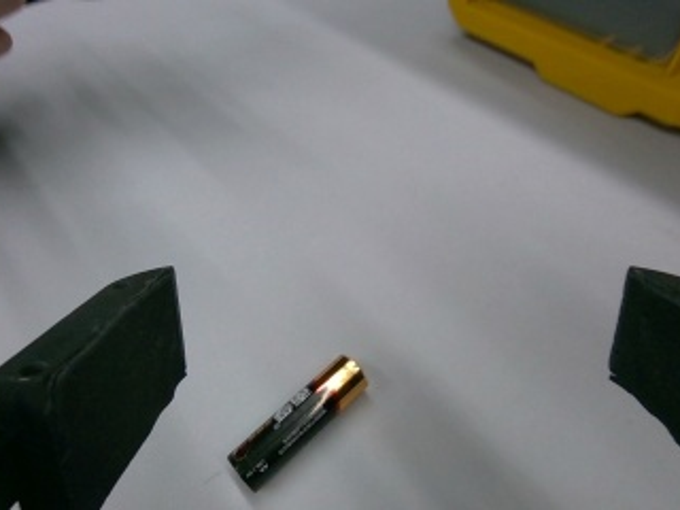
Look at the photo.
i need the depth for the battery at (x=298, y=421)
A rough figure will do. The battery at (x=298, y=421) appears at a camera distance of 14 cm.
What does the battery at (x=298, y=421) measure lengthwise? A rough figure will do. Judging from the image, the battery at (x=298, y=421) is about 5 cm long.
